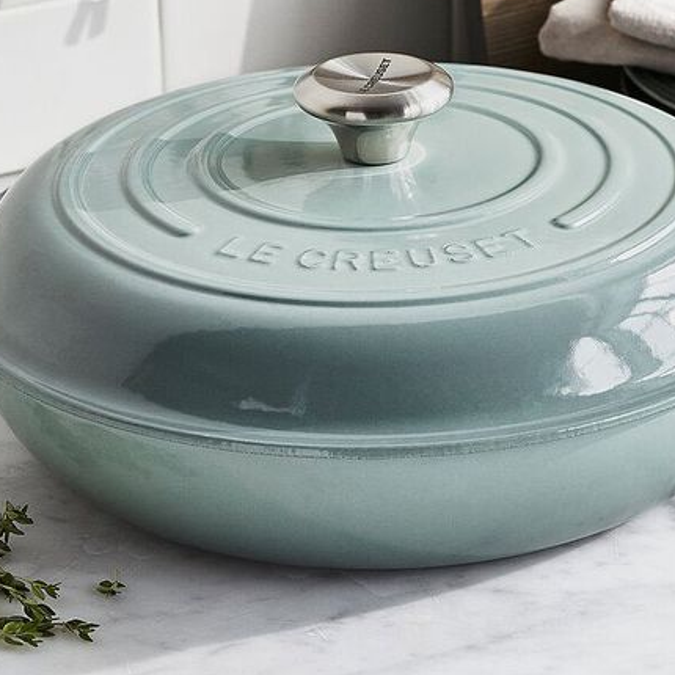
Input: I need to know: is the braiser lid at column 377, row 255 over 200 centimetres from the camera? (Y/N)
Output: N
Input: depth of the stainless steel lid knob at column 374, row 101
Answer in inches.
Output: 39.4 inches or so.
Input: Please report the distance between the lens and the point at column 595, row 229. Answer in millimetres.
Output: The camera is 987 millimetres from the point at column 595, row 229.
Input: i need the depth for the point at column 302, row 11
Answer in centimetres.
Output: It's roughly 135.9 centimetres from the lens.
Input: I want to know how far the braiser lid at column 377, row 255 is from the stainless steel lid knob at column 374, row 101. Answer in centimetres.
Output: Around 6.2 centimetres, point to point.
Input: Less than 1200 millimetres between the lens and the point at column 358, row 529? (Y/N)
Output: Y
